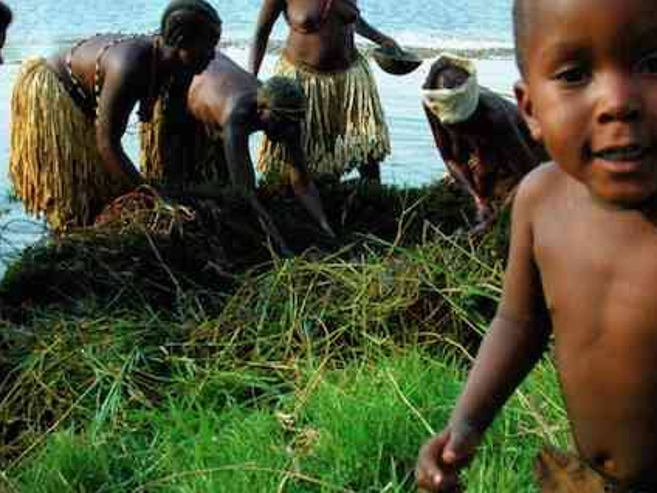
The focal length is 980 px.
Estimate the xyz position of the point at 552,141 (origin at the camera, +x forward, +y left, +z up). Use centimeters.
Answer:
(130, -30, 14)

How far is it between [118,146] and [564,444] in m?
3.14

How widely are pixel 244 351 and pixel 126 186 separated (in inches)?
74.5

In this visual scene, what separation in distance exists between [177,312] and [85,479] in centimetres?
133

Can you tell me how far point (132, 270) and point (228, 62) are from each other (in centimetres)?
174

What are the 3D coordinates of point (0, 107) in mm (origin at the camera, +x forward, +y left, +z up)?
(9605, 3185, 1350)

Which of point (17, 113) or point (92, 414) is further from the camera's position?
point (17, 113)

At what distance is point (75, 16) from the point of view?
1438 centimetres

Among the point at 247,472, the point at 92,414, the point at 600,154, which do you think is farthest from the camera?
the point at 92,414

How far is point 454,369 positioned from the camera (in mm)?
3024

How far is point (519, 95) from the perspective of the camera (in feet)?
4.62

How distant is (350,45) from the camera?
6156mm

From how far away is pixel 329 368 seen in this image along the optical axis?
3.29m

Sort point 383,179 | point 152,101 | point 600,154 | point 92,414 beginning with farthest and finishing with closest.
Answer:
1. point 383,179
2. point 152,101
3. point 92,414
4. point 600,154

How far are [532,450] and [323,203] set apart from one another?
2.96 m

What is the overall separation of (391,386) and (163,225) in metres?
1.94

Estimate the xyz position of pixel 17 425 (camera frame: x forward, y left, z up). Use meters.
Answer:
(3.11, 0.98, -0.56)

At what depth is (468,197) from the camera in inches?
201

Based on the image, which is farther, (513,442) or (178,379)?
(178,379)

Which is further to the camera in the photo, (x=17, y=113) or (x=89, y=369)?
(x=17, y=113)

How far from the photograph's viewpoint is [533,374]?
2.82 m

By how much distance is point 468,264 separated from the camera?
374 centimetres

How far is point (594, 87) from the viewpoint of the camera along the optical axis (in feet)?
4.10
